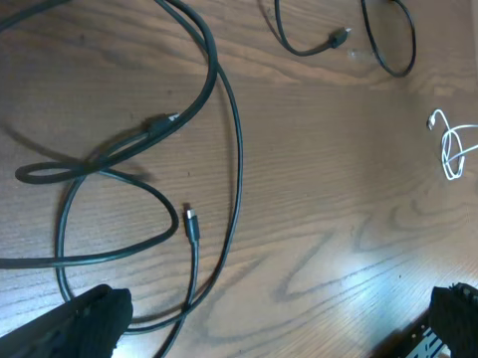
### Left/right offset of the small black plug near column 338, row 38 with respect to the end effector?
Right 3.1 in

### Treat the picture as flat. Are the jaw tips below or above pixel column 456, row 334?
Above

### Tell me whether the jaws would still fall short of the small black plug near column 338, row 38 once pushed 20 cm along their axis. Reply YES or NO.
YES

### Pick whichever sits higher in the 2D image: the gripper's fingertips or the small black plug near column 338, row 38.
The small black plug near column 338, row 38

